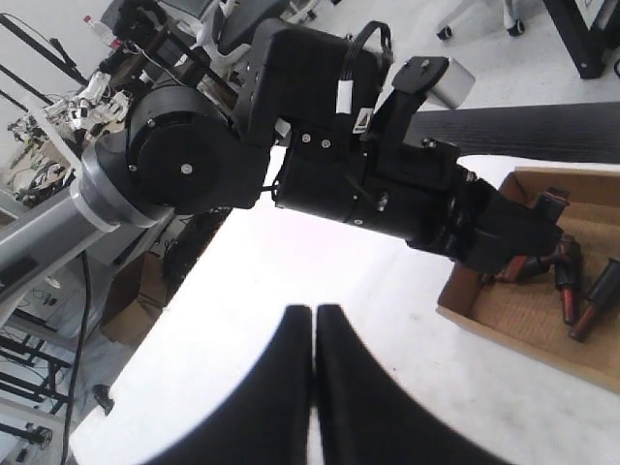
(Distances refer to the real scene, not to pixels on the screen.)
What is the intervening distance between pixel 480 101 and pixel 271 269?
1338mm

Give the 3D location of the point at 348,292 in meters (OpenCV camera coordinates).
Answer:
(0.043, 0.093, 0.541)

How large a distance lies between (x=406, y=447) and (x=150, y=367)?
0.756 metres

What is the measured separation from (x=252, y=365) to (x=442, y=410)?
0.264 m

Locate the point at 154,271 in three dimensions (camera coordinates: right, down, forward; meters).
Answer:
(-0.754, 0.293, 2.292)

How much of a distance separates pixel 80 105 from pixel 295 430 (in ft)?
6.930

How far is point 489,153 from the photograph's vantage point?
51.4 centimetres

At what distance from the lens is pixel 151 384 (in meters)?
0.713

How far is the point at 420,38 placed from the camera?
7.382 ft

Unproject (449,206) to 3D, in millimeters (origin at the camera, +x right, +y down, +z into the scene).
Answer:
(85, -3, 291)

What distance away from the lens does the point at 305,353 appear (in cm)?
9.3

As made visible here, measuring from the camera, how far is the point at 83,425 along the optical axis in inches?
30.66

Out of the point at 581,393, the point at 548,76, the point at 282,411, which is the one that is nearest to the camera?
the point at 282,411

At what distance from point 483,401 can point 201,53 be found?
2335 millimetres

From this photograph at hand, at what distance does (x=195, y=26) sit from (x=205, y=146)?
2437 millimetres

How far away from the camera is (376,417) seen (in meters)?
0.072

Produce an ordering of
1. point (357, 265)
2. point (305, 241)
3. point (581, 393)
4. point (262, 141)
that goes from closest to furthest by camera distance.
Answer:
point (262, 141)
point (581, 393)
point (357, 265)
point (305, 241)

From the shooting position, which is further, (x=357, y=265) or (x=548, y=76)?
(x=548, y=76)

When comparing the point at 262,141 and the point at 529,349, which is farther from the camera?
the point at 529,349

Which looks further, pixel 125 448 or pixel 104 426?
pixel 104 426

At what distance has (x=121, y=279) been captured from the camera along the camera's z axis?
2376 mm

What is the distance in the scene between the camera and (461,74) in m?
0.271

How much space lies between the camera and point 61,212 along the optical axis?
313 mm
